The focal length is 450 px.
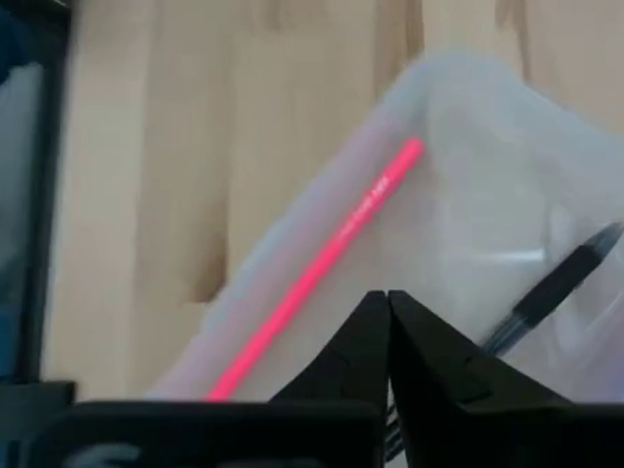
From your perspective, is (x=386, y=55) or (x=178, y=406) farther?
(x=386, y=55)

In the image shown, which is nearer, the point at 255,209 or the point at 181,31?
the point at 255,209

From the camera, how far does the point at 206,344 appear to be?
20.7cm

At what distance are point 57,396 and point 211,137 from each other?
0.140 metres

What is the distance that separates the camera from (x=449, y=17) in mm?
207

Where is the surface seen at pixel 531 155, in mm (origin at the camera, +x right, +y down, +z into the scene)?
(96, -34, 190)

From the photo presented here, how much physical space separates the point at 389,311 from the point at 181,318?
0.473 ft

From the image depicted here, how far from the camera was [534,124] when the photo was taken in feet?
0.630

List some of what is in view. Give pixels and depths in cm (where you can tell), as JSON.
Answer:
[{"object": "pink pen", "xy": [318, 270], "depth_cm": 19.6}, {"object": "clear plastic pencil case", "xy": [506, 215]}, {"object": "black pen", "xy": [559, 277], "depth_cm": 17.0}]

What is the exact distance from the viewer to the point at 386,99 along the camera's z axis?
0.207 metres

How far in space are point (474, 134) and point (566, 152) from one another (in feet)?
0.130

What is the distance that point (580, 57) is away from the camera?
0.631 feet

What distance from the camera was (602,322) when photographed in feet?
0.565

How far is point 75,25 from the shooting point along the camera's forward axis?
0.247 m

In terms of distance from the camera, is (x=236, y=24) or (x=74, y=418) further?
(x=236, y=24)

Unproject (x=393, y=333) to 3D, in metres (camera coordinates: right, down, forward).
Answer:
(0.015, 0.019, 0.083)

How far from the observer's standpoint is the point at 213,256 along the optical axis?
0.213m

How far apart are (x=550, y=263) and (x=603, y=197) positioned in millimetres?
37
